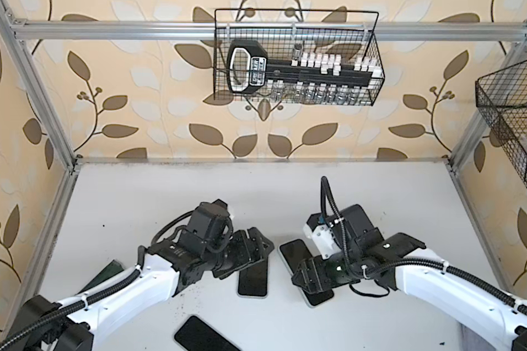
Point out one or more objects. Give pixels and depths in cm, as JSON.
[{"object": "black socket holder tool", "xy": [311, 77], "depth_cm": 84.6}, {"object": "black phone tilted front", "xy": [211, 348], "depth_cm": 86.9}]
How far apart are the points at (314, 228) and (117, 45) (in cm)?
64.5
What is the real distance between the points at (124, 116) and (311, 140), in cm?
54.6
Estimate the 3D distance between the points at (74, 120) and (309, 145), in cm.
68.7
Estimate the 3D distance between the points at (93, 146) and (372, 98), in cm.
81.0
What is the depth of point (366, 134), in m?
1.19
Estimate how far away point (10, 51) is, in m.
0.96
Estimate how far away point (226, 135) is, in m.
1.19
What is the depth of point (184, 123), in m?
1.17
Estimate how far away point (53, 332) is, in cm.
48.5
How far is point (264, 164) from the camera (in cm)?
122.6
